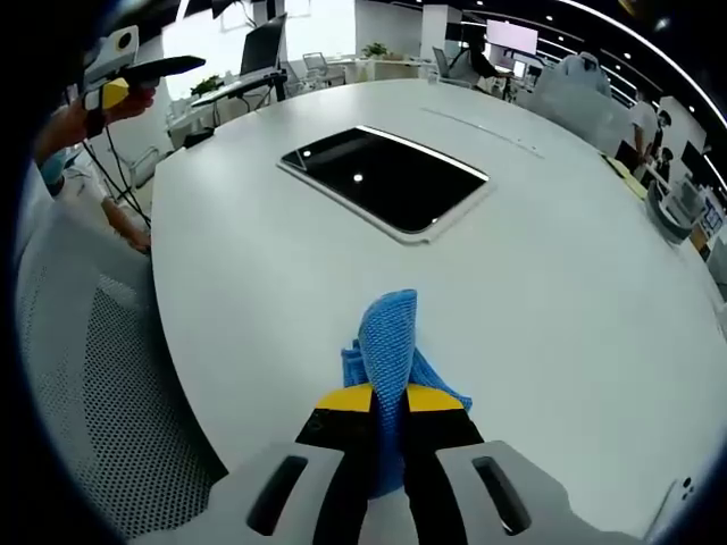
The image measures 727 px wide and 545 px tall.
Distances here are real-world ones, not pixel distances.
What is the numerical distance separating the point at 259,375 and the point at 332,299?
7.1 cm

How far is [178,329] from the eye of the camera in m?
0.141

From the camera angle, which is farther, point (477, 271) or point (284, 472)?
point (477, 271)

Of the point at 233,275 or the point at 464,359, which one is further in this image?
the point at 233,275

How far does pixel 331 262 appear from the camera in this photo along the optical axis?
0.586 ft

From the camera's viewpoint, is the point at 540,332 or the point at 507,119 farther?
the point at 507,119

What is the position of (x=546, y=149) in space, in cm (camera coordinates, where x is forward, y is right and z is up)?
(36.9, 37.0, 28.1)

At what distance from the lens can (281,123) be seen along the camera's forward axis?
409mm

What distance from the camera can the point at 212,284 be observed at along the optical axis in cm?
16.7

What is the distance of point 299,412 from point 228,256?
0.148 meters

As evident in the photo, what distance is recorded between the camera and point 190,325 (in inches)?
5.68

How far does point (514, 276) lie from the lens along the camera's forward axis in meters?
0.171

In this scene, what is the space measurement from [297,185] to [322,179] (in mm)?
30

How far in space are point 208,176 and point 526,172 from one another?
0.492 m

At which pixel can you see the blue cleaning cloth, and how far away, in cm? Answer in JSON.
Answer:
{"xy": [389, 341], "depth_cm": 10.9}

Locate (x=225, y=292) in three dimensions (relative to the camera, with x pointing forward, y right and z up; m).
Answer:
(0.163, -0.121, -0.012)

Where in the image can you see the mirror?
(387, 178)

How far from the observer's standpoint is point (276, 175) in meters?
0.263

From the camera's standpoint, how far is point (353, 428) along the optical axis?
2.65 inches
